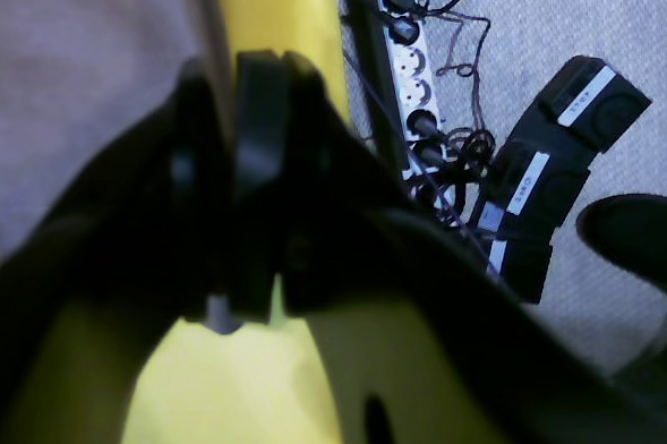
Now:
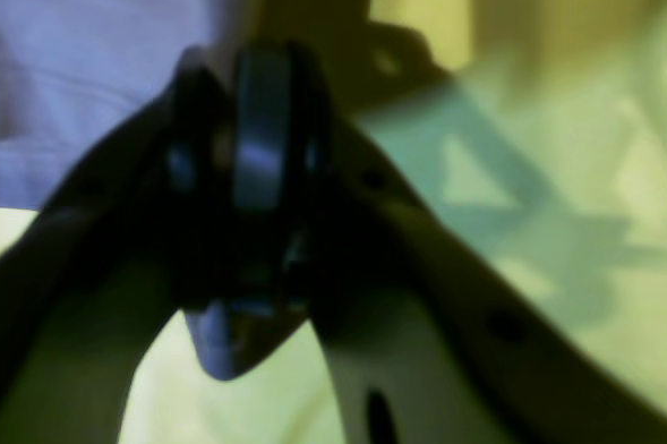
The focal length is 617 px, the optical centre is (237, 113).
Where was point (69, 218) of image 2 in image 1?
on the gripper
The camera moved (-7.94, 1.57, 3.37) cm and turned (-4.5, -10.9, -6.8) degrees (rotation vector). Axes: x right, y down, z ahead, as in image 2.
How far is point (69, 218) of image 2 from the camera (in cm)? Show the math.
In image 1: it moves with the camera, so can't triangulate
Depth: about 8.0 cm
